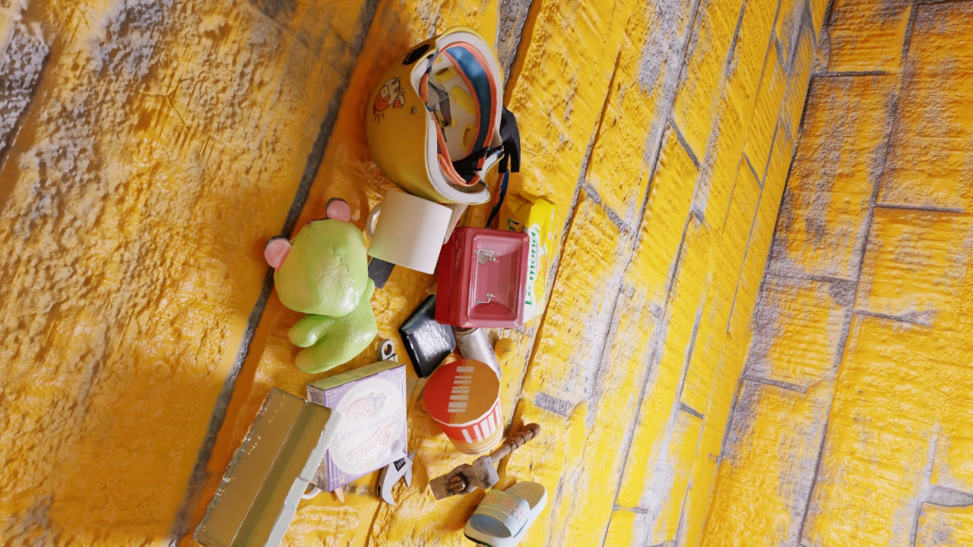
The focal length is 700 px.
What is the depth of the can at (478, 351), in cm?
119.1
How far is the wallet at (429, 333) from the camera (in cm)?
110.2
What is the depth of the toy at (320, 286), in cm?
87.4
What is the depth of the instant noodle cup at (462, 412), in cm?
115.3
